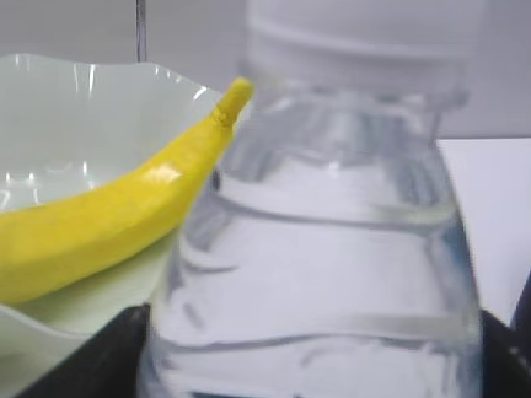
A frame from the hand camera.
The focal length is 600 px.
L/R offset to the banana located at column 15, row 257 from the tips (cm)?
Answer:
My estimate is 10.1 centimeters to the left.
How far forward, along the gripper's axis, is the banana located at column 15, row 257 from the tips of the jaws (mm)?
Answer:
92 millimeters ahead.
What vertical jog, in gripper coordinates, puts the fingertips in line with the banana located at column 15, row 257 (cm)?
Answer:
You'd move 2.5 centimeters down.
